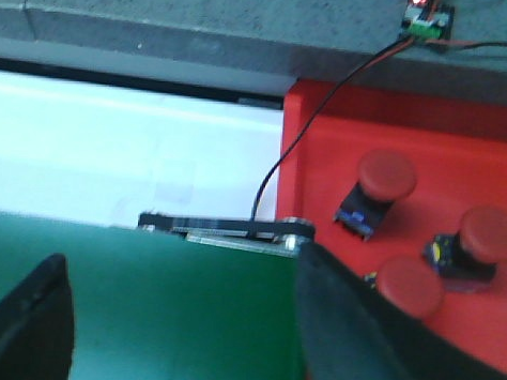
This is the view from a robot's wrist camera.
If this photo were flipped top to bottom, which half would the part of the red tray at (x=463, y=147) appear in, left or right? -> right
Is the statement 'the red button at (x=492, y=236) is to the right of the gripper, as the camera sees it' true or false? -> true
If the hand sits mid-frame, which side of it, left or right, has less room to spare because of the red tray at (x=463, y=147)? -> right
